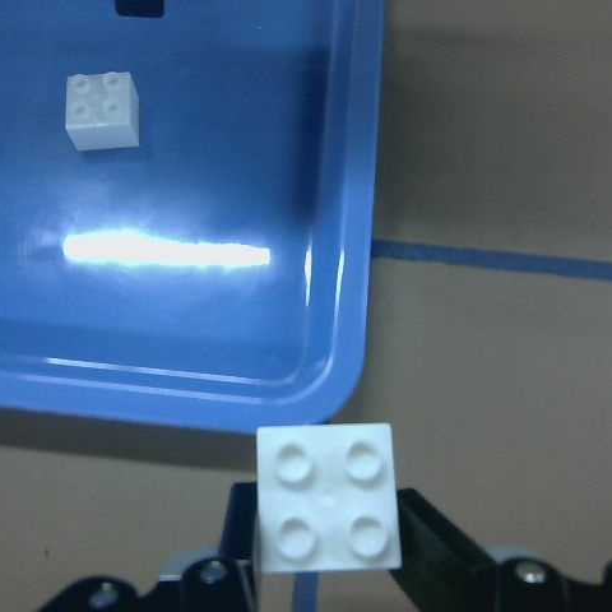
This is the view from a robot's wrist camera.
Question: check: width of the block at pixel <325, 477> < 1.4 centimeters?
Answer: No

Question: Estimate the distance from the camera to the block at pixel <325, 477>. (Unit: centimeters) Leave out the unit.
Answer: 14

